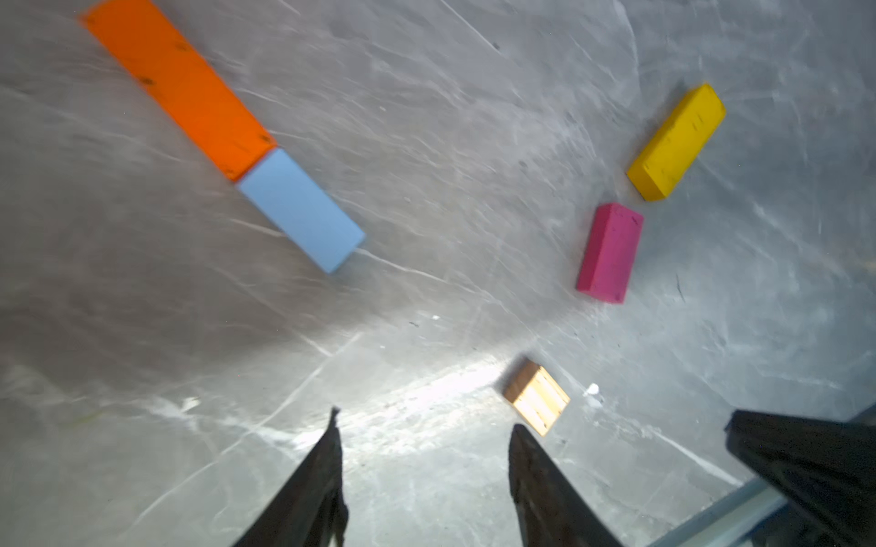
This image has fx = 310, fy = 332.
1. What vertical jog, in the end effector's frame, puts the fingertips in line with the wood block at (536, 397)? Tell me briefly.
Move the gripper 2.6 inches down.
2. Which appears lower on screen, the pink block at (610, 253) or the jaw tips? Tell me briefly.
In the picture, the jaw tips appear lower than the pink block at (610, 253).
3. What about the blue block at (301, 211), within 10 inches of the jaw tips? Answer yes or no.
Yes
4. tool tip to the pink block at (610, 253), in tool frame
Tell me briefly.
Travel 4.9 inches right, 0.1 inches up and 5.0 inches forward.
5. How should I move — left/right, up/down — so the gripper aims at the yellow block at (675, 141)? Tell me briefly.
Shift 7.1 inches right and 2.5 inches up.
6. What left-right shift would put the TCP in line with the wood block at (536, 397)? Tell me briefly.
My estimate is 2.7 inches right.
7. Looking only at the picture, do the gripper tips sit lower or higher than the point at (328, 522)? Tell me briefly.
The gripper tips are higher in the picture.
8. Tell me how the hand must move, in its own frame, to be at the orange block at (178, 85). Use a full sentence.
The orange block at (178, 85) is 4.7 inches left, 3.7 inches up and 4.1 inches forward.
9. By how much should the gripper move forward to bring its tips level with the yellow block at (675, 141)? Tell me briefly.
About 7.0 inches, forward only.
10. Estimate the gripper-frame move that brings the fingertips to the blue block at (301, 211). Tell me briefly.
You'd move 2.6 inches left, 1.6 inches up and 3.6 inches forward.
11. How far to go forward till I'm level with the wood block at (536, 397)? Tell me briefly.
Around 3.0 inches to go.
